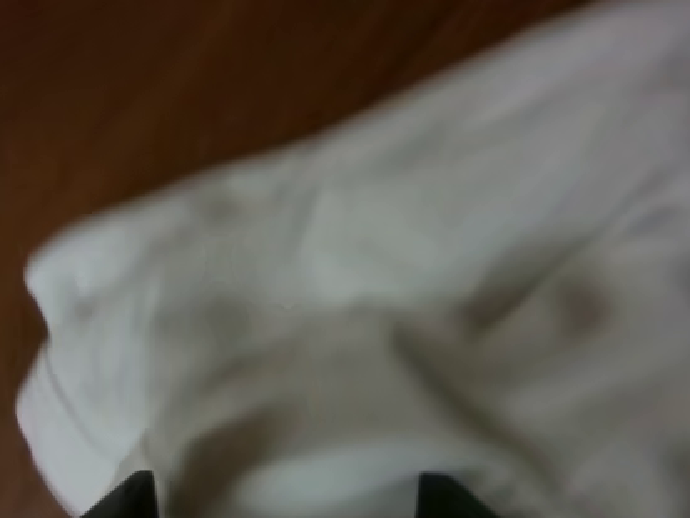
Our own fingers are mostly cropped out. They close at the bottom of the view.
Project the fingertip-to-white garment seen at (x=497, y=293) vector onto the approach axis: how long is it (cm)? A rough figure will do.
The white garment lies ahead of the gripper tips, along the gripper axis, by 5 centimetres.

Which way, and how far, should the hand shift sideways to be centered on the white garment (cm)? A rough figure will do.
The lateral move that lines the hand up with the white garment is 5 centimetres to the right.

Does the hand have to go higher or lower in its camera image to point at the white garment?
From the wrist cam's viewpoint, getting the tool on the white garment means going up.

